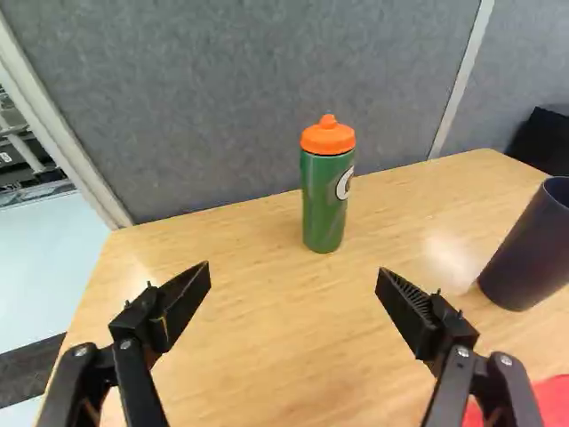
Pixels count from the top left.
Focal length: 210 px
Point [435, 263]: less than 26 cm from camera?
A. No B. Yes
A. No
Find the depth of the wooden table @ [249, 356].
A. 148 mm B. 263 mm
B. 263 mm
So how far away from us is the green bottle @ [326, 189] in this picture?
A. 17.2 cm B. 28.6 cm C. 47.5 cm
B. 28.6 cm
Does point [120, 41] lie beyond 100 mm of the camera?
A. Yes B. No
A. Yes
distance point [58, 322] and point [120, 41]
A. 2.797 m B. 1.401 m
B. 1.401 m
